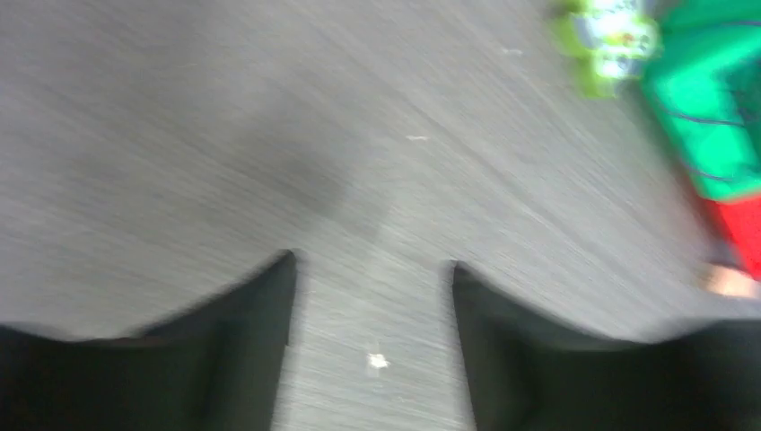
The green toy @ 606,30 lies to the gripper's right.
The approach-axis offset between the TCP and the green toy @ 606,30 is 134 millimetres.
